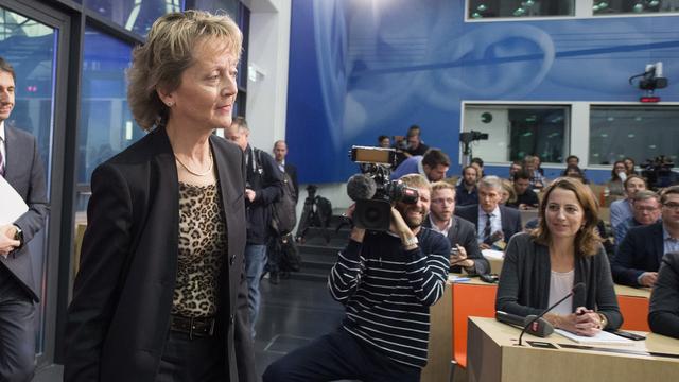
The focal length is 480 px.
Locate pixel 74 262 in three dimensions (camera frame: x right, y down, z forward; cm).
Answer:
(-171, 46, 309)

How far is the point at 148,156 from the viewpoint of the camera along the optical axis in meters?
1.00

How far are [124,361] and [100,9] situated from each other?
121 inches

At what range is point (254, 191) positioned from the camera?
10.6 feet

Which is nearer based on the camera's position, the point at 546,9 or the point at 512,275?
the point at 512,275

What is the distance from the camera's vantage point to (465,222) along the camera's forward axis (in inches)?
130

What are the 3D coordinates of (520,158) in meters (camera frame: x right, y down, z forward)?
(3.93, -0.70, 10.39)

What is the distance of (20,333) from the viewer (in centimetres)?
185

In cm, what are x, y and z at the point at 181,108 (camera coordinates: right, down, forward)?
(-34, -18, 104)

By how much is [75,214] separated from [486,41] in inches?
361

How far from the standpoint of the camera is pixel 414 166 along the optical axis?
15.9 ft

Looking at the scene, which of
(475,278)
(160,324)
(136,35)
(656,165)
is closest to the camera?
(160,324)

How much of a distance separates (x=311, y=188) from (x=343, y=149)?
317cm

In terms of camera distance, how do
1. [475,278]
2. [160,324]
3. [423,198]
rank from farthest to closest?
[475,278], [423,198], [160,324]

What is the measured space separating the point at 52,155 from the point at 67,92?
1.33 feet

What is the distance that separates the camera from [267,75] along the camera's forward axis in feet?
20.6

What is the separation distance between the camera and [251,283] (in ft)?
10.8

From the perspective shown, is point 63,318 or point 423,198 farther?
point 63,318

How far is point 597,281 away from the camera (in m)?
2.11

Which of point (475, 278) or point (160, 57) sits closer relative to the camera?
point (160, 57)

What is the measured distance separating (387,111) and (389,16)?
2059mm

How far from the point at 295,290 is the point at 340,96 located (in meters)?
5.15

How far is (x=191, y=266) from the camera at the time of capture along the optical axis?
1062mm
